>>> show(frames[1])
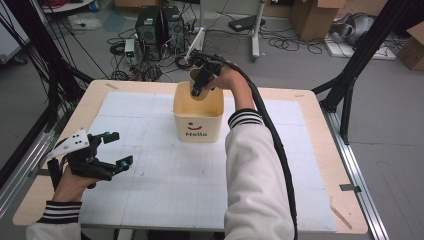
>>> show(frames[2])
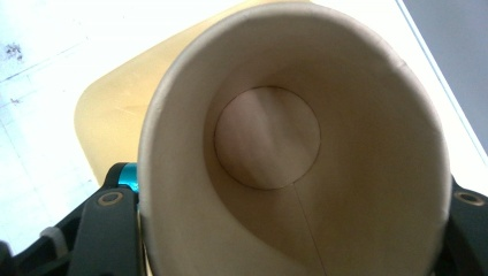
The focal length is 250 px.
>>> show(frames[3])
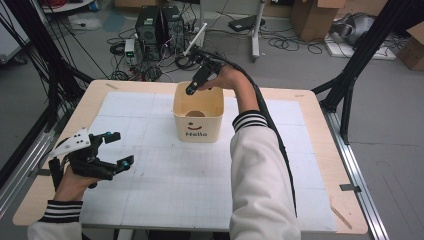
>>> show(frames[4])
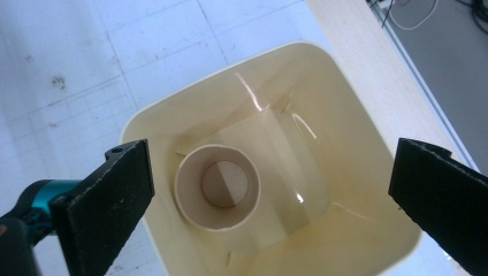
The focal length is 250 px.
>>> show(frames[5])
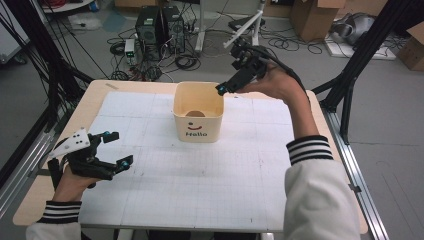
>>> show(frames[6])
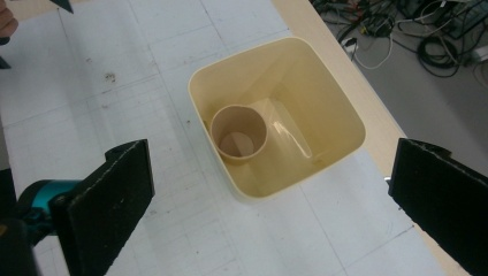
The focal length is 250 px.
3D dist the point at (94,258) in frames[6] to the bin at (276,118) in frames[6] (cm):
36.9
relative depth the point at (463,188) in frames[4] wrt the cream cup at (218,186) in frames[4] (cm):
-22.1
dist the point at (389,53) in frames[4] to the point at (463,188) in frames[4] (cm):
32.7
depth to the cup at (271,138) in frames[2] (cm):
16.1
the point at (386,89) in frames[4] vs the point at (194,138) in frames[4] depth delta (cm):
4.5
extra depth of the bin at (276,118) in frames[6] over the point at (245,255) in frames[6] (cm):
7.2
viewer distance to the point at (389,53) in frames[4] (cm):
33.3
